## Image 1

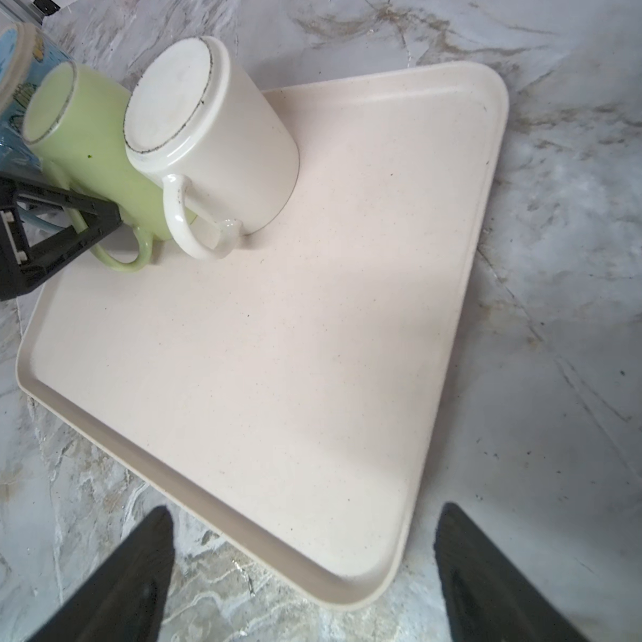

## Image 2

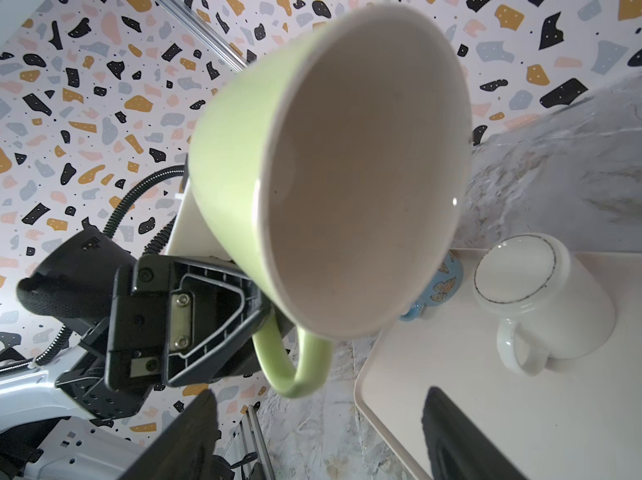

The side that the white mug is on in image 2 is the right.
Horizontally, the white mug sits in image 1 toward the left.
